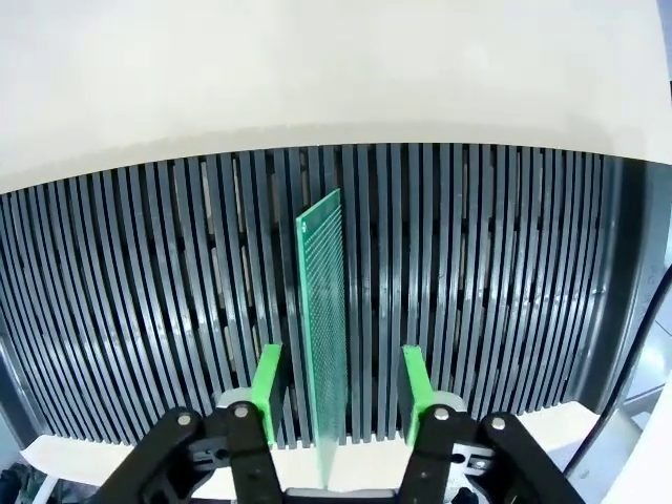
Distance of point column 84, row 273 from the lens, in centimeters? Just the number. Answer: 17.7
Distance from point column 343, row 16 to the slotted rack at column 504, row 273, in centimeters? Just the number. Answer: 16.4
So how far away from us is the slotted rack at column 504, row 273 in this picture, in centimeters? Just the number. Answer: 19.4
